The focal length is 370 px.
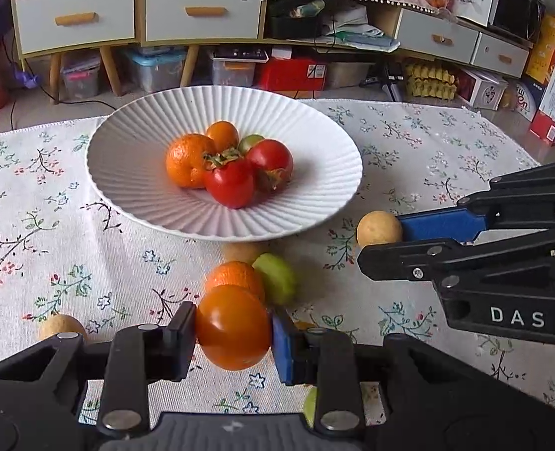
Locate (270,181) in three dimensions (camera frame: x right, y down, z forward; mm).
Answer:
(-5, -31, 259)

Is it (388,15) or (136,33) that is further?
(388,15)

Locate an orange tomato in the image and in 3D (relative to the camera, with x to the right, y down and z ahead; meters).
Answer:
[234, 328], at (-0.015, 0.037, 0.130)

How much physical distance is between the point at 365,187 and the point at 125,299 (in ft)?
0.728

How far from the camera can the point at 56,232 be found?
0.233 m

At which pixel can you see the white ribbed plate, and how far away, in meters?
(142, 166), 0.266 meters

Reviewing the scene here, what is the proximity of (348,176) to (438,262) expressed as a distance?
140mm

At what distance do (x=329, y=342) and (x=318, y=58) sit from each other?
1.274 meters

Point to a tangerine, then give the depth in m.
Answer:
[189,160], 0.252 m

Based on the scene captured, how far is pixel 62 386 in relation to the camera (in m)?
0.067

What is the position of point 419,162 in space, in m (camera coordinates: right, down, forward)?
(0.159, -0.069, 0.386)

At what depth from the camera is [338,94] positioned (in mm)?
1298

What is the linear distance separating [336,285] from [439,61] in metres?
1.593

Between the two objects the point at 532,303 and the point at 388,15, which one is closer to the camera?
the point at 532,303

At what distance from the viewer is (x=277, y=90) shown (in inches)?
48.36

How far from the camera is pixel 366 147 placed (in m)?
0.384

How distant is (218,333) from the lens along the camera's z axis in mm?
130

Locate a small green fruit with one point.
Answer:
(311, 406)

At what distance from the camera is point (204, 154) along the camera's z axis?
0.251 meters

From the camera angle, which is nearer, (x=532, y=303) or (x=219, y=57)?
(x=532, y=303)

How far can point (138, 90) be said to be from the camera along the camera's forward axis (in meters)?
1.114
